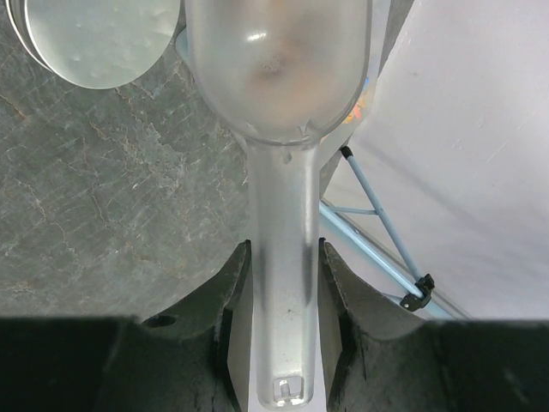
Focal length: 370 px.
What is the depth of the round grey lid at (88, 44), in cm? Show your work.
True span ≈ 7.5 cm
Edge pixels: (22, 44), (168, 44)
Span in pixels = 168 − 22 = 146 px
Depth = focal length × true span ÷ span in pixels = 370 × 7.5 ÷ 146 = 19.0 cm
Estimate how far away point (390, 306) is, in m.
0.08
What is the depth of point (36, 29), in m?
0.16
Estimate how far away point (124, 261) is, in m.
0.37
